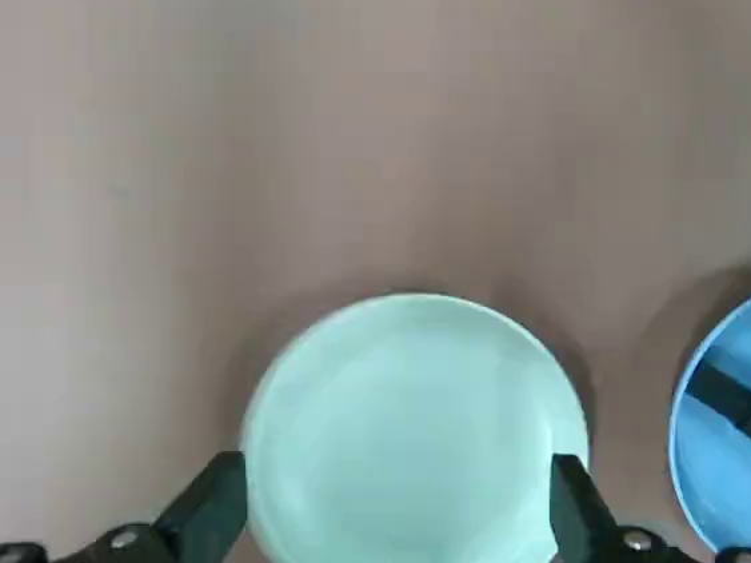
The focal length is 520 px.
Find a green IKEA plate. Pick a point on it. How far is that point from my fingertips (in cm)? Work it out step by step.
Where the fingertips would meet: at (401, 460), depth: about 15.6 cm
Green IKEA plate: at (404, 428), depth: about 32.3 cm
Ahead = object depth - fingertip depth = 32.3 - 15.6 = 16.7 cm
Right of the fingertips: about -0.7 cm
Down from the fingertips: about 3.4 cm
Distance = sqrt(ahead^2 + right^2 + down^2) = sqrt(16.7^2 + (-0.7)^2 + 3.4^2) = 17.1 cm
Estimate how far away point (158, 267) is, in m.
0.313
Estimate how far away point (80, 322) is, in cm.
31.3
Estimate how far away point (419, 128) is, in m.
0.314
